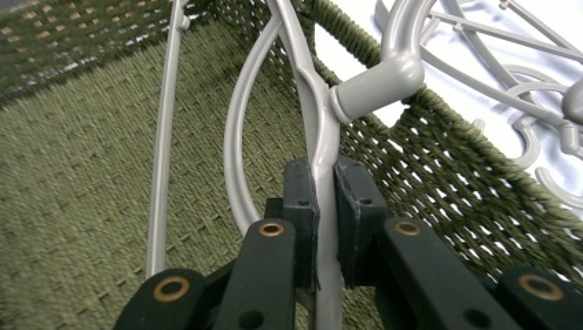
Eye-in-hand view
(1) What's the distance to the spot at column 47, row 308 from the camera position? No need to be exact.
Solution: 0.19 m.
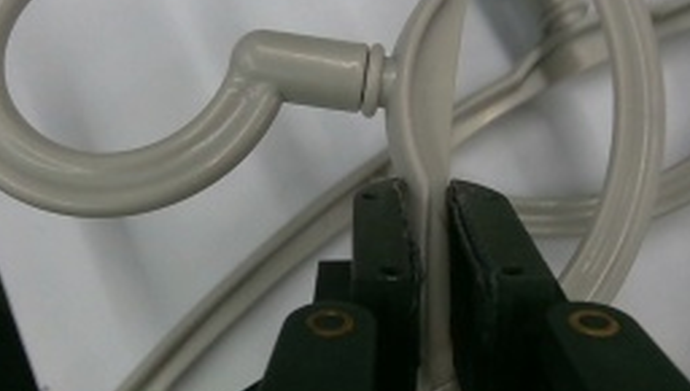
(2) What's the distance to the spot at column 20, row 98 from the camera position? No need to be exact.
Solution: 0.17 m.
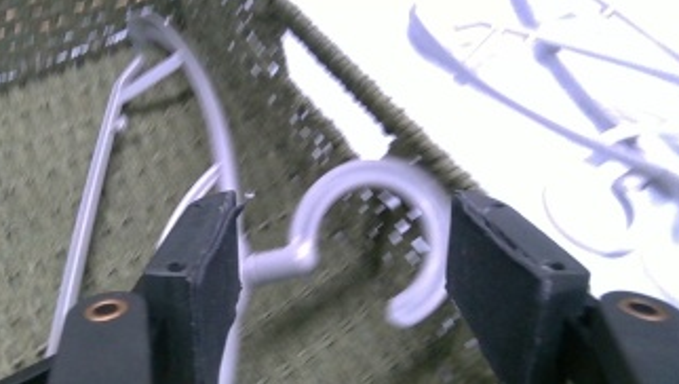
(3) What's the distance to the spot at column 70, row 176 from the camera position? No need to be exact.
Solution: 0.26 m.
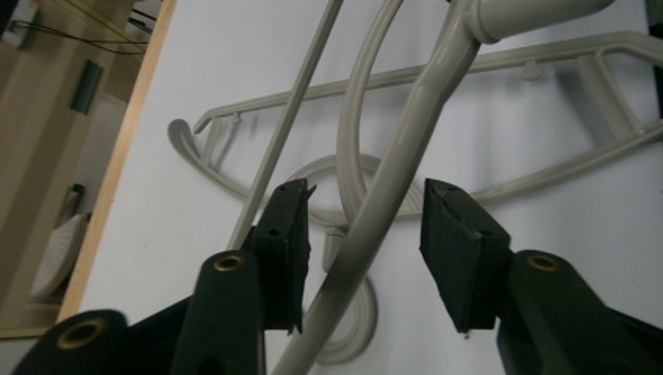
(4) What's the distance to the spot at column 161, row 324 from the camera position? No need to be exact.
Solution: 0.06 m.
